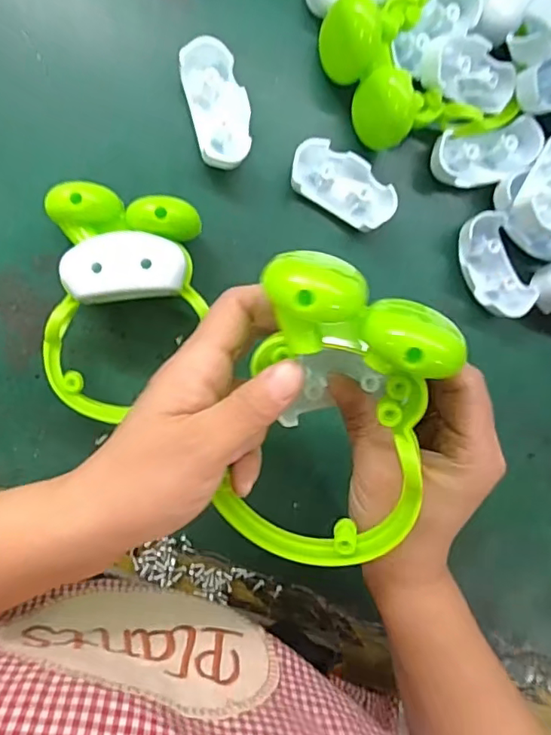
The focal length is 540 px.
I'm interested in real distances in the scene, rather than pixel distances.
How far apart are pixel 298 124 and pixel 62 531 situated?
0.279 m

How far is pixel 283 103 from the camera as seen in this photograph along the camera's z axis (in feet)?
1.136

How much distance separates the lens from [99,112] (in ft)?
1.086

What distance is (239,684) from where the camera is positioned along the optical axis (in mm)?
239

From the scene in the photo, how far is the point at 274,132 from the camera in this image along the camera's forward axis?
1.137 ft

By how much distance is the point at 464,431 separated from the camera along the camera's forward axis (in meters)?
0.239

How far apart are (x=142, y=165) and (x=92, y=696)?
0.936 feet

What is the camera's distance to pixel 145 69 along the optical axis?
33.0cm

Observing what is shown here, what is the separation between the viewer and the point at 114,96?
33.1 centimetres

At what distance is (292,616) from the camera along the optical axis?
36.0 cm

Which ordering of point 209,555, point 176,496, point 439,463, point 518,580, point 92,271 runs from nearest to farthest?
1. point 176,496
2. point 439,463
3. point 92,271
4. point 209,555
5. point 518,580

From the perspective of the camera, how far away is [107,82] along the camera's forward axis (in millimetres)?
330

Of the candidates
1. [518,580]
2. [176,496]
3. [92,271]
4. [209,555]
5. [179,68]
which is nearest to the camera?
[176,496]

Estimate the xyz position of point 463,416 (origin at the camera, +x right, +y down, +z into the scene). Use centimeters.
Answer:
(8.3, 2.2, 24.0)

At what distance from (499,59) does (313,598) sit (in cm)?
36.5

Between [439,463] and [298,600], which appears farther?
[298,600]

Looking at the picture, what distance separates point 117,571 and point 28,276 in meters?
0.194

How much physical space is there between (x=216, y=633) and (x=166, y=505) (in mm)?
105

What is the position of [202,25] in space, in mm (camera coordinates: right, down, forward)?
(-45, -207, 334)

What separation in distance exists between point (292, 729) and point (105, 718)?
0.266 ft

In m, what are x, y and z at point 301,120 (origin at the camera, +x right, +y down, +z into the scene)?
(0.016, -0.156, 0.349)

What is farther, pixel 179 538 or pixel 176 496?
pixel 179 538
